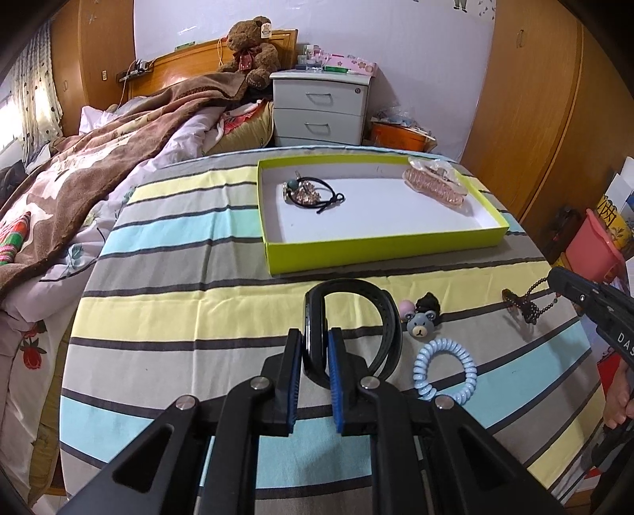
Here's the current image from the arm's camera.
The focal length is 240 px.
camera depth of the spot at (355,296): 18.6 centimetres
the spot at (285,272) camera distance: 19.7 centimetres
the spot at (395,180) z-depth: 30.4 centimetres
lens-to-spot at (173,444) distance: 4.4 centimetres
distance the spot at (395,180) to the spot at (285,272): 21.4 centimetres
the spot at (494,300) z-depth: 18.8 centimetres
